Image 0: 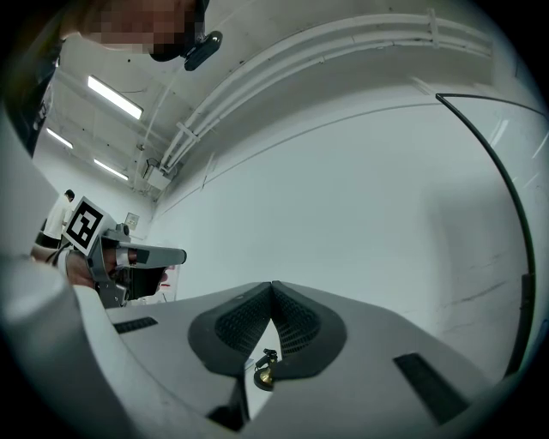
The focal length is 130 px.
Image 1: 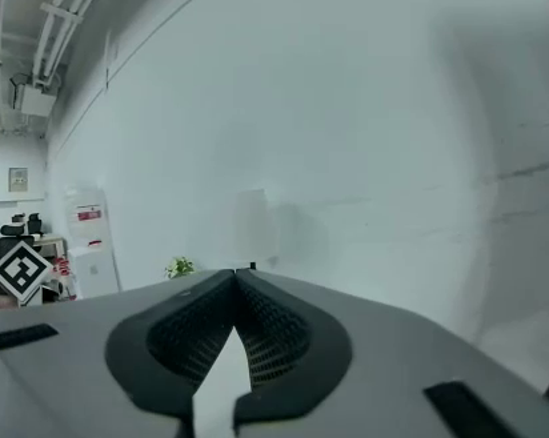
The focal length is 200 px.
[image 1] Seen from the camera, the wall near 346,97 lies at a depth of 48 cm.
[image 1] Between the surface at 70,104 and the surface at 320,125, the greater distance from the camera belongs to the surface at 70,104.
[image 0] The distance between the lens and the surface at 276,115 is 134 cm.
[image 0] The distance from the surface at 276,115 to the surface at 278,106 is 27 cm.
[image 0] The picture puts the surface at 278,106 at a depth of 144 cm.
